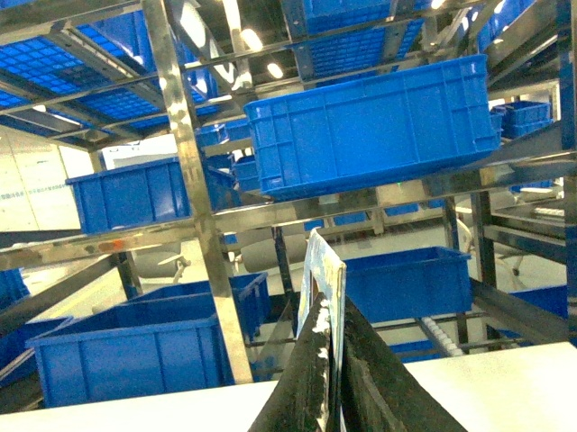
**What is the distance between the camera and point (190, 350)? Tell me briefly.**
Point (190, 350) sits 76.3 centimeters from the camera.

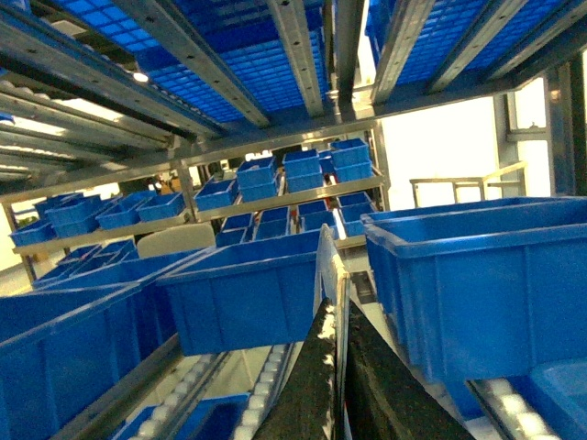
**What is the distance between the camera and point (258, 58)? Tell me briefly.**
Point (258, 58) sits 62.1 centimeters from the camera.

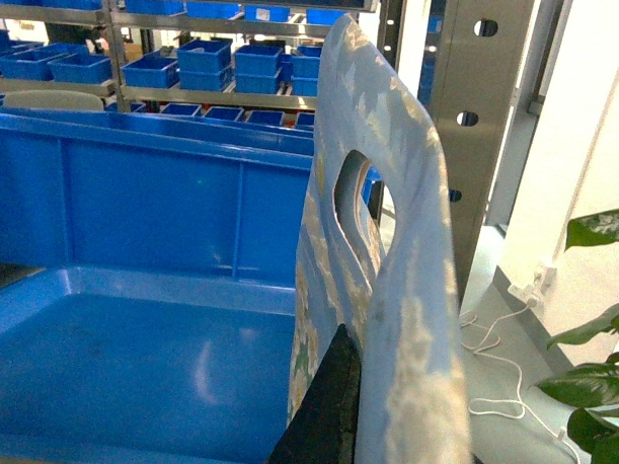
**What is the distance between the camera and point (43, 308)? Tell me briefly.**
Point (43, 308) sits 42.9 centimeters from the camera.

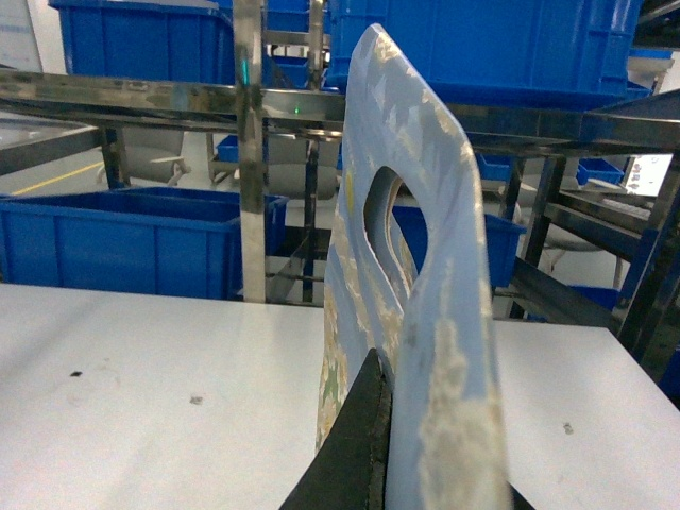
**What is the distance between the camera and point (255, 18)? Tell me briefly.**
Point (255, 18) sits 57.3 centimeters from the camera.

